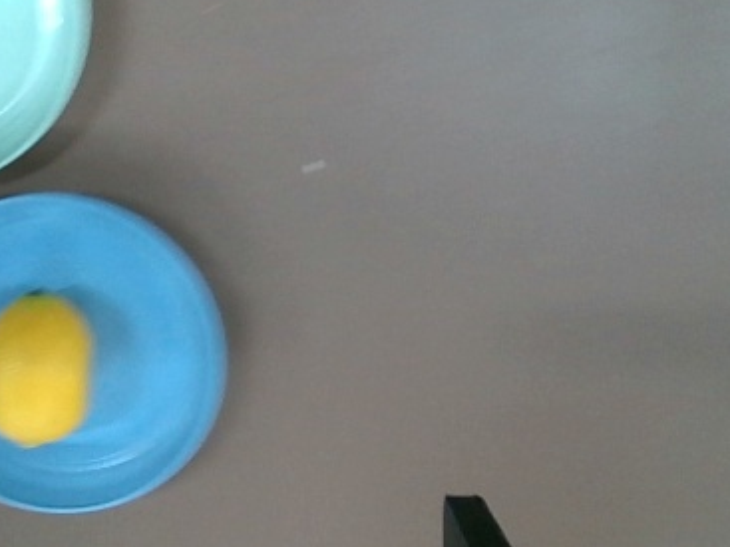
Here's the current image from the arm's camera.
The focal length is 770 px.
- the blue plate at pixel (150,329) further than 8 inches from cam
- Yes.
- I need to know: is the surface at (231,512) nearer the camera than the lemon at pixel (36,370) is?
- No.
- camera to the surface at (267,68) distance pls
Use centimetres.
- 43.7 centimetres.
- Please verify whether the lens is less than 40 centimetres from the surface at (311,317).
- No.
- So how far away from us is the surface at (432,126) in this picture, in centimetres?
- 45.4 centimetres.
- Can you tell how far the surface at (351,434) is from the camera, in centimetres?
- 49.6 centimetres.
